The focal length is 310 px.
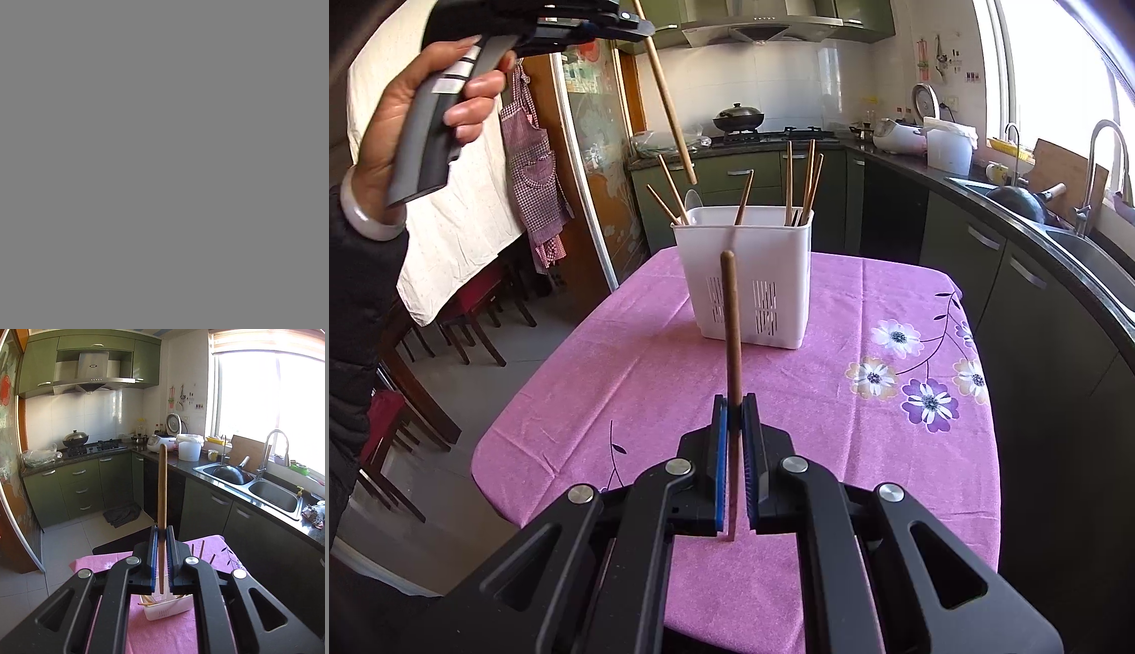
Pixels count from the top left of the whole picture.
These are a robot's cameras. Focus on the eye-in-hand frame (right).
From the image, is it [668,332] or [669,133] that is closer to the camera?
[668,332]

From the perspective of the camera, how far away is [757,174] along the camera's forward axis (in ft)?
5.310

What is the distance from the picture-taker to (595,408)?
33.4 cm

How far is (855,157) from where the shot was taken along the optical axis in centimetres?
137.4

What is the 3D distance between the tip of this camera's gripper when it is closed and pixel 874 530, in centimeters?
8.0

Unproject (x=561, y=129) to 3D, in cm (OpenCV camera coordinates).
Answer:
(-69.4, -84.1, 94.5)

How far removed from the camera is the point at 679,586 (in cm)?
18.1

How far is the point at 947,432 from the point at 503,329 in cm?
249.0

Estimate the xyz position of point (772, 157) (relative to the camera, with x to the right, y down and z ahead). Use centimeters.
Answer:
(24.1, -98.6, 154.8)

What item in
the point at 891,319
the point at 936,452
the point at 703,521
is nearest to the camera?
the point at 703,521

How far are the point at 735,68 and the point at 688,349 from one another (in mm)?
2196

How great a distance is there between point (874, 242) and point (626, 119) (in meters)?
1.664

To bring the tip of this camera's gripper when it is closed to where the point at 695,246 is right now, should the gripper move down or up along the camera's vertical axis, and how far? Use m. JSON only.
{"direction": "up", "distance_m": 0.125}

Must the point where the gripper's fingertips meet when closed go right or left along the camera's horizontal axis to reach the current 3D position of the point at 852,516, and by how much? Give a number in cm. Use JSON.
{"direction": "right", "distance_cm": 2.9}

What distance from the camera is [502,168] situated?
93.1cm

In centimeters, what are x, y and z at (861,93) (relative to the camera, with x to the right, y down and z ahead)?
(96.5, -175.3, 161.4)

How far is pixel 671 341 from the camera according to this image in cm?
41.2

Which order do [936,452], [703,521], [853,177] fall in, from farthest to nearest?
[853,177]
[936,452]
[703,521]

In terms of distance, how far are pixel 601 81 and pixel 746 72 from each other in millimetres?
1015

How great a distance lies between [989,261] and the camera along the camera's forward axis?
0.577 meters

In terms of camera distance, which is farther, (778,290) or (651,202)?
(651,202)

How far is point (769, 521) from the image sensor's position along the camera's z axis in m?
0.065

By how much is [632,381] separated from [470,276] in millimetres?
975

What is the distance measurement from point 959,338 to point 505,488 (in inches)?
23.56

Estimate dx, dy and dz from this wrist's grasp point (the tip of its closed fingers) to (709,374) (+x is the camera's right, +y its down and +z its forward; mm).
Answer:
(-23, 13, 229)

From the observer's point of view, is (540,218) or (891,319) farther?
(540,218)

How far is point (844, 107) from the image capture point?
5.616 feet
